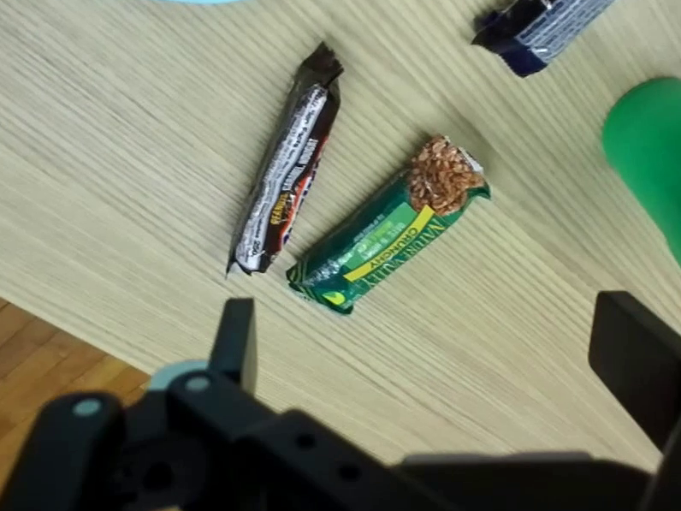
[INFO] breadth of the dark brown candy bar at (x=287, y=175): 3cm.
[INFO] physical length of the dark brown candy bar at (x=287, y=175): 13cm.
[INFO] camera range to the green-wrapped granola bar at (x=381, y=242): 36cm.
